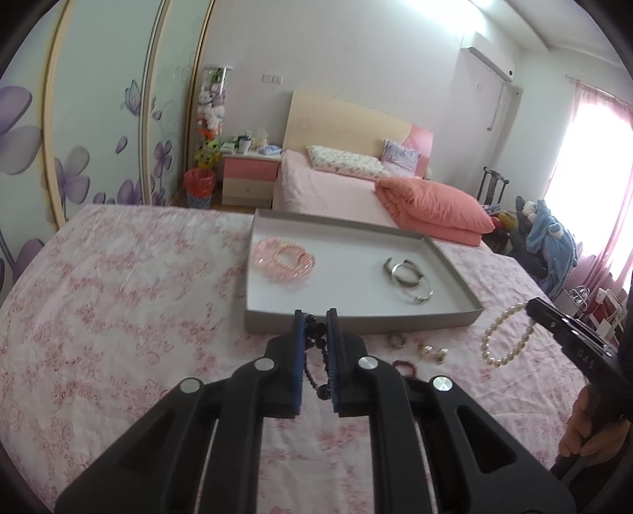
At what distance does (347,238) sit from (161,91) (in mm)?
1549

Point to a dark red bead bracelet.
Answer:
[404,368]

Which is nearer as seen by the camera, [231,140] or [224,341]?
[224,341]

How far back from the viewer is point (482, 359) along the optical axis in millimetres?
254

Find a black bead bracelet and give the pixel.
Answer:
(317, 348)

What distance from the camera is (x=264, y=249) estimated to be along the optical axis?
333mm

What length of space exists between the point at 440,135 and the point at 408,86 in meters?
0.67

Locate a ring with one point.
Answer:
(506,340)

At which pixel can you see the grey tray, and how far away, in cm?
(356, 322), 23.9 cm

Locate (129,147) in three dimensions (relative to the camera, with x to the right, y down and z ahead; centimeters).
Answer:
(-99.2, -59.1, 91.2)

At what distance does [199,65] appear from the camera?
1.39 metres

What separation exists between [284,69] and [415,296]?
213.7 cm

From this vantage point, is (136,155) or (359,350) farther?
(136,155)

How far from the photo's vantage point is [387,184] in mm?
1477

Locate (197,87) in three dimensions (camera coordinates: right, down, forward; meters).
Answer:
(-0.984, -1.424, 1.483)

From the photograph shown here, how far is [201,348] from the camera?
200 mm

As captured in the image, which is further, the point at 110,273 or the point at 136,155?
the point at 136,155

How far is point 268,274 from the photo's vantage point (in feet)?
0.99

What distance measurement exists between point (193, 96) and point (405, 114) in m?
1.99

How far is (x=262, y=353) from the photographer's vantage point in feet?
0.70

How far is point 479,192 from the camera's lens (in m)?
2.14
